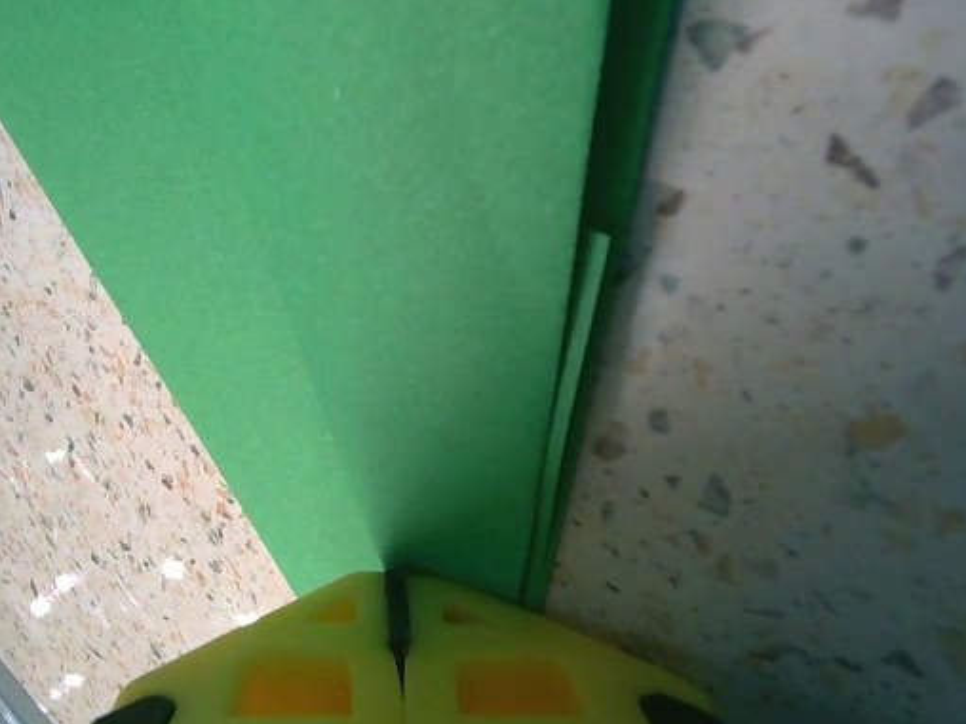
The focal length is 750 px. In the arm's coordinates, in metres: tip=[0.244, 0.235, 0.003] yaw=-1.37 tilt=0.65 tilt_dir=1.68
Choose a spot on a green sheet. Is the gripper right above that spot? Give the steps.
Green sheet: pixel (299, 101)
Spot straight below the gripper: (412, 609)
Offset right in the picture ≈ -0.006 m
Offset up in the picture ≈ 0.062 m
Picture right, in the arm's axes = (cos(yaw), sin(yaw)) = (cos(-1.37), sin(-1.37)) = (0.199, -0.980)
Picture up, in the arm's axes = (-sin(yaw), cos(yaw)) = (0.980, 0.199)
Move = offset right * picture right + offset up * picture up = -0.006 * (0.199, -0.980) + 0.062 * (0.980, 0.199) = (0.060, 0.018) m
New position = tip + move = (0.244, 0.235) + (0.060, 0.018) = (0.304, 0.253) m
Distance to move = sqrt(0.060^2 + 0.018^2) = 0.063 m
Lined up (within 0.02 m)? 0.063 >= 0.02, so no
